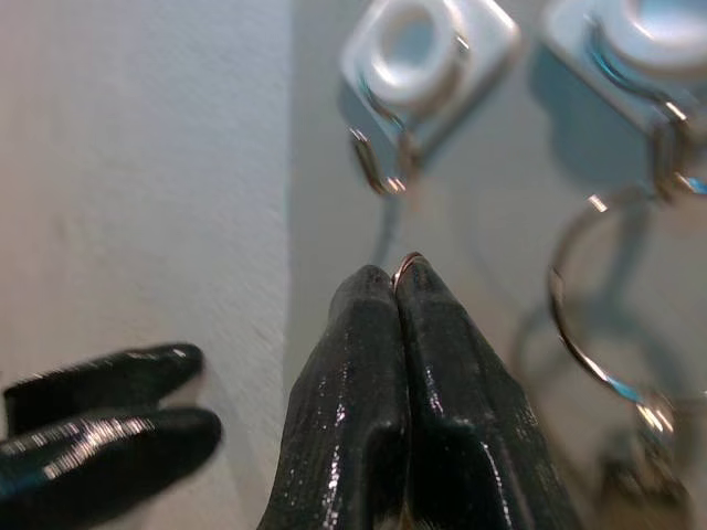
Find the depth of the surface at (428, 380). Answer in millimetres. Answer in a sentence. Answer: The distance from the camera to the surface at (428, 380) is 63 mm.
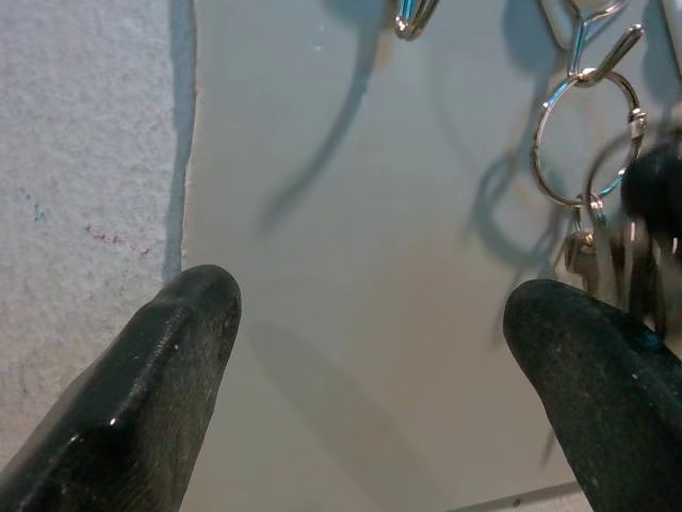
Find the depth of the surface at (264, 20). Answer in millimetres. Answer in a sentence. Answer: The distance from the camera to the surface at (264, 20) is 121 mm.
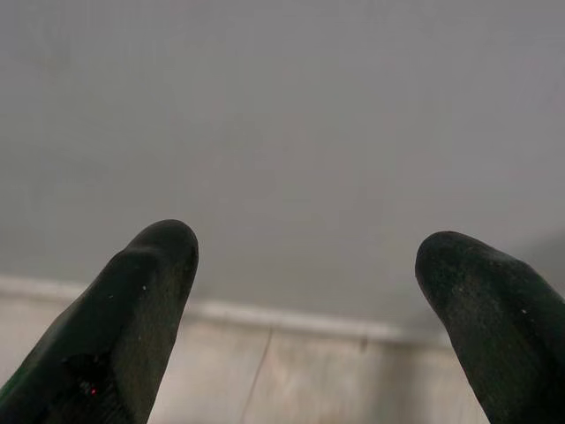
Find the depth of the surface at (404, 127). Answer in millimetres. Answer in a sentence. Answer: The distance from the camera to the surface at (404, 127) is 217 mm.
